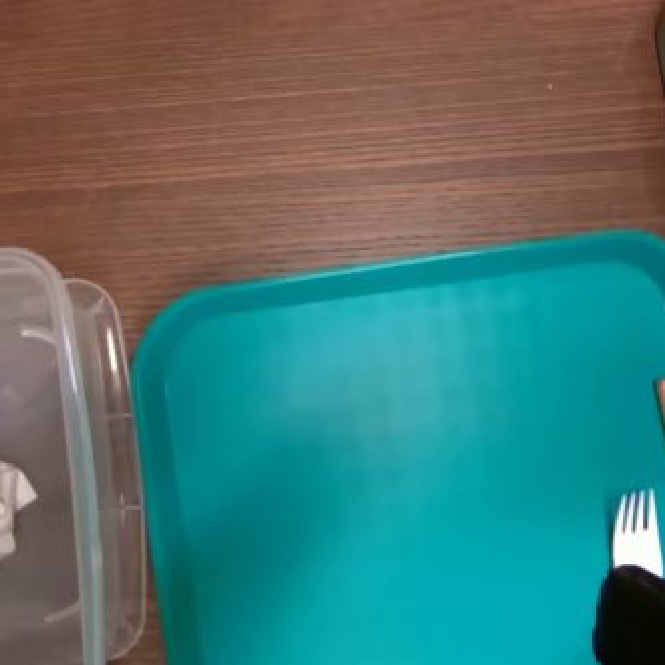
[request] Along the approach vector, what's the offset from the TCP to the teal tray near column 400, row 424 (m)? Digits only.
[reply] 0.221
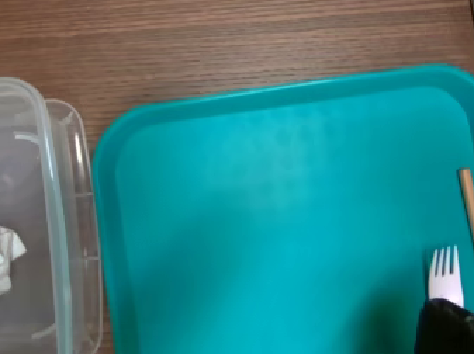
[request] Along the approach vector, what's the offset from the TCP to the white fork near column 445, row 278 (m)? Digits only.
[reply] 0.191
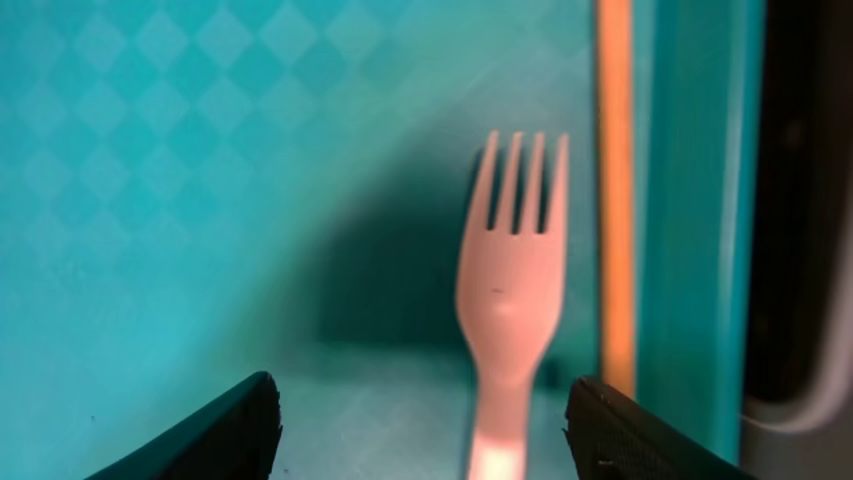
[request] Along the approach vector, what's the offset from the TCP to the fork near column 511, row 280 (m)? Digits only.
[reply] 0.020
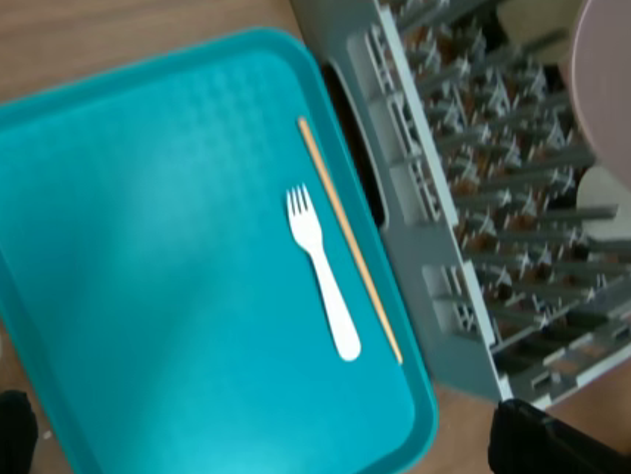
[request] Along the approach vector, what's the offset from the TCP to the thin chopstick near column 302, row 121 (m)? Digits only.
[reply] 0.347
